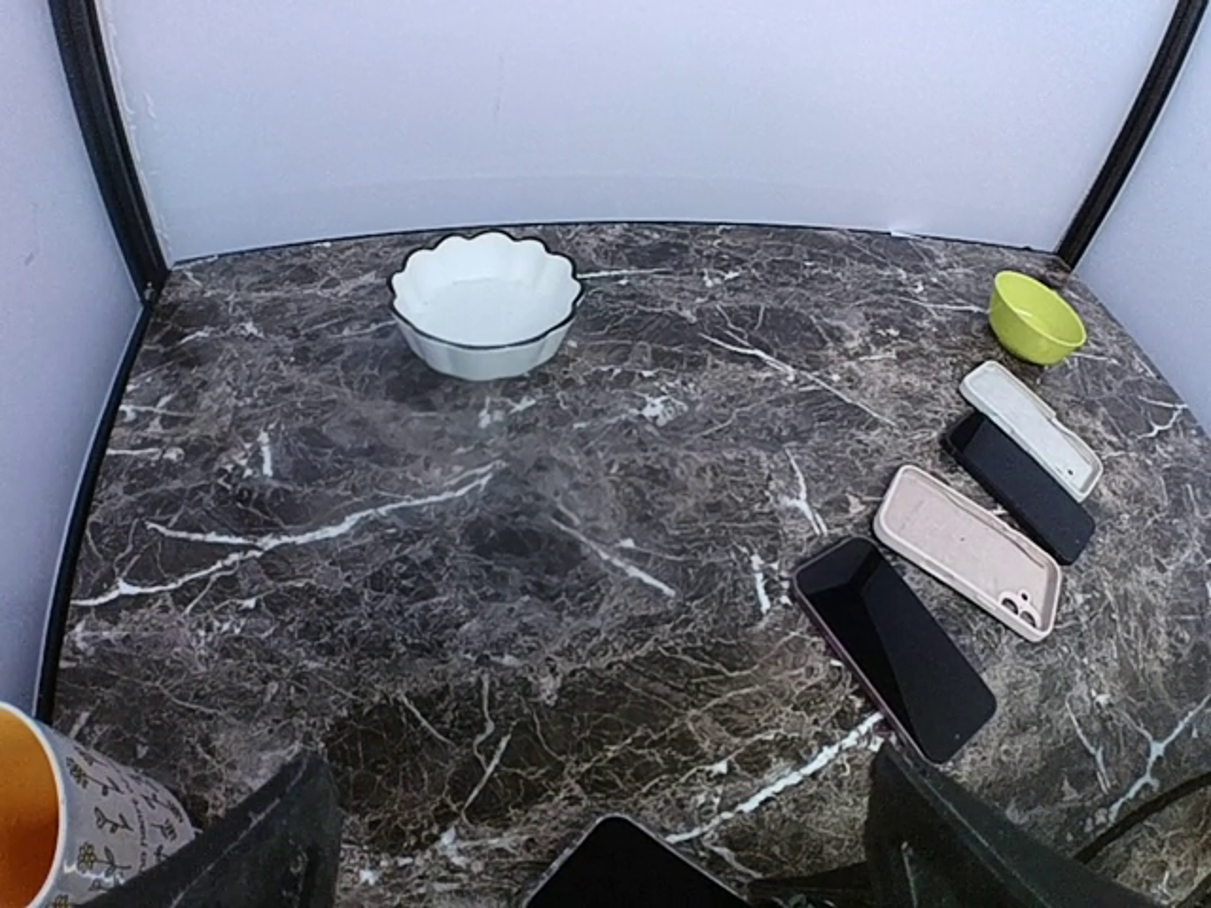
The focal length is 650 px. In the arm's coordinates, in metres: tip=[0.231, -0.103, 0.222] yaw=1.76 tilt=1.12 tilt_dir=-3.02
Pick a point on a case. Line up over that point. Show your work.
Case: at (928, 521)
Spot straight below the gripper: (541, 871)
Error right in the picture ≈ 0.259 m
Error up in the picture ≈ 0.207 m
Picture right, in the arm's axes = (cos(yaw), sin(yaw)) = (cos(1.76), sin(1.76)) = (-0.188, 0.982)
Picture up, in the arm's axes = (-sin(yaw), cos(yaw)) = (-0.982, -0.188)
Move = error right × picture right + error up × picture up = 0.259 × (-0.188, 0.982) + 0.207 × (-0.982, -0.188) = (-0.252, 0.215) m
Goal = tip + move = (0.231, -0.103) + (-0.252, 0.215) = (-0.021, 0.112) m
Distance to move = √((-0.252)² + 0.215²) = 0.331 m
Lined up already (within 0.02 m)? 0.331 ≥ 0.02, so no
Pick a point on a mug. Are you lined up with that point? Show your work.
Mug: at (86, 821)
Spot straight below the gripper: (541, 871)
Error right in the picture ≈ -0.166 m
Error up in the picture ≈ -0.017 m, after correcting for the viewing angle (in raw pixels, the point is above the landing spot)
Picture right, in the arm's axes = (cos(yaw), sin(yaw)) = (cos(1.76), sin(1.76)) = (-0.188, 0.982)
Picture up, in the arm's axes = (-sin(yaw), cos(yaw)) = (-0.982, -0.188)
Move = error right × picture right + error up × picture up = -0.166 × (-0.188, 0.982) + (-0.017) × (-0.982, -0.188) = (0.048, -0.160) m
Goal = tip + move = (0.231, -0.103) + (0.048, -0.160) = (0.279, -0.263) m
Distance to move = √(0.048² + (-0.160)²) = 0.167 m
Lined up (within 0.02 m)? 0.167 ≥ 0.02, so no
